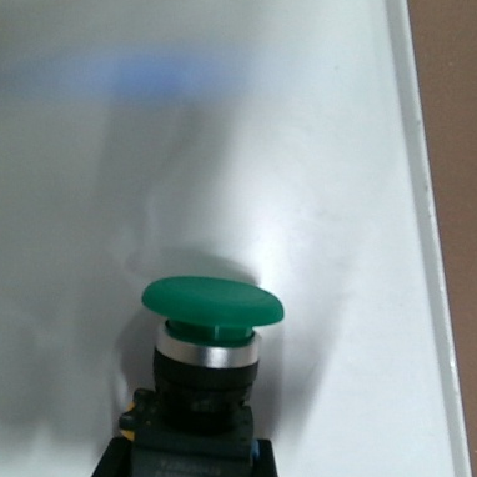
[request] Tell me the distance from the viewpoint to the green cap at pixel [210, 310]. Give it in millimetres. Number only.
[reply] 122
